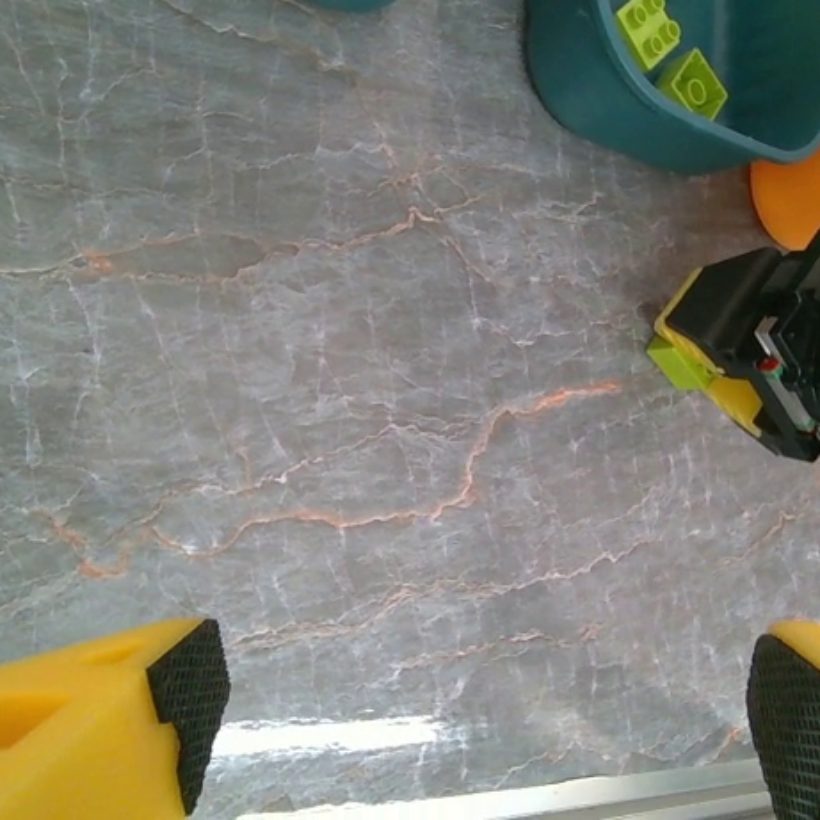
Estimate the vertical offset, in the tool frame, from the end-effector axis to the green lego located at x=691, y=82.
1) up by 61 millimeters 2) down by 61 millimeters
1
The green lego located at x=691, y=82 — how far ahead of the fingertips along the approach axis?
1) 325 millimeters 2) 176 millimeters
1
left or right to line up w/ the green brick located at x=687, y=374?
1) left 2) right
2
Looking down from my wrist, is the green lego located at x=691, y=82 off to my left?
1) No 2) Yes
1
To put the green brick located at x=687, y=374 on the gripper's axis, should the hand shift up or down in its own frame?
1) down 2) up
1
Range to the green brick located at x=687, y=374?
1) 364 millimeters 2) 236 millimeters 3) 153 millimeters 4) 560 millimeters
1
